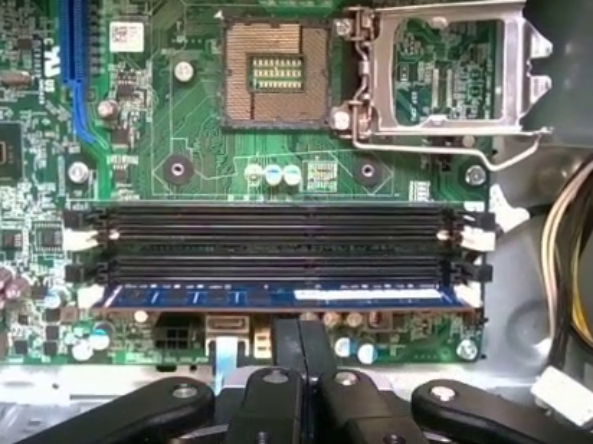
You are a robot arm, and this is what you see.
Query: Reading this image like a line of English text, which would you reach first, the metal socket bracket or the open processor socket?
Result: The open processor socket.
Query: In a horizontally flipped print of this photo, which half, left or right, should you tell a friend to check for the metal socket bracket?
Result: Left.
